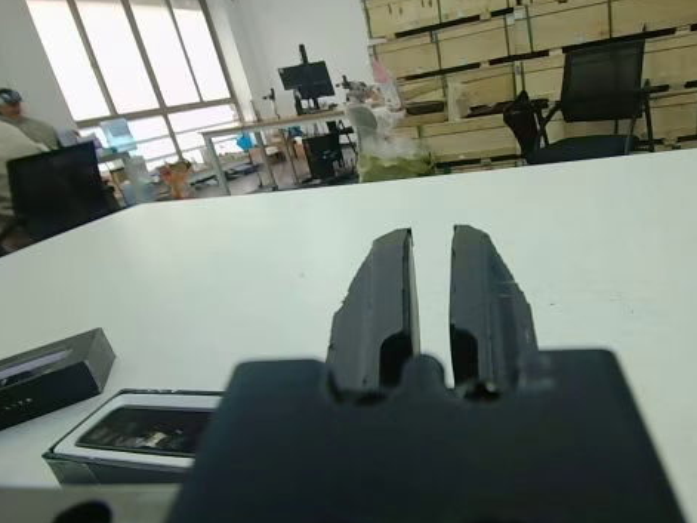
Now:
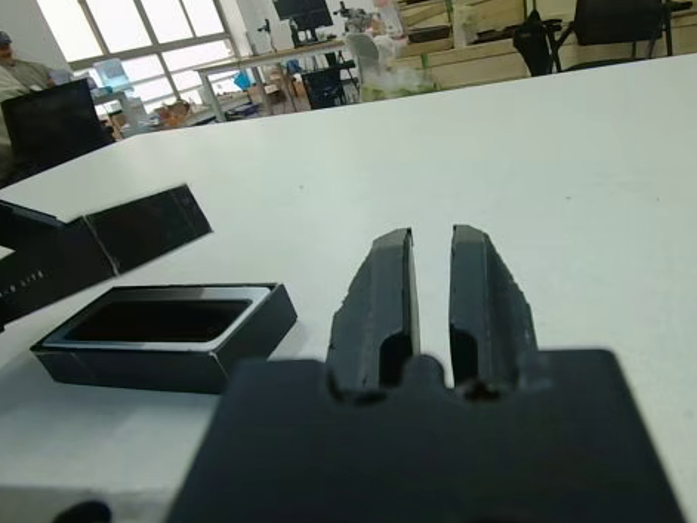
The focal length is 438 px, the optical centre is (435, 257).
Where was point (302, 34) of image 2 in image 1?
[305, 103]
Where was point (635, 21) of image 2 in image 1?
[617, 101]
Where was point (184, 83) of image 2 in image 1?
[187, 144]
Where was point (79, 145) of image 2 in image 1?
[80, 204]
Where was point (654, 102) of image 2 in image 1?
[635, 200]
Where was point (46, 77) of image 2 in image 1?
[53, 135]
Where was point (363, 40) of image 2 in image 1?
[362, 112]
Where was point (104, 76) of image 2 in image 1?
[109, 135]
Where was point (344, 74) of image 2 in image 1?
[343, 139]
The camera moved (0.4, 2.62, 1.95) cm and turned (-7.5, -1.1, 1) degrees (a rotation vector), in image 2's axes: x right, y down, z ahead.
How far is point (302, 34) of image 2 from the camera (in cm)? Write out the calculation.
In image 1: (305, 103)
Lens distortion: small
Without the rotation = (305, 103) rotated by (7.5, 1.1, -1) degrees = (304, 39)
Parallax in y = 39 - 34 = 5 px, too small to triangulate
Depth ≈ 350.4 cm
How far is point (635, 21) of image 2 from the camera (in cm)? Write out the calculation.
In image 1: (617, 101)
Lens distortion: small
Without the rotation = (617, 101) rotated by (7.5, 1.1, -1) degrees = (635, 28)
Parallax in y = 28 - 21 = 7 px, too small to triangulate
Depth ≈ 202.3 cm
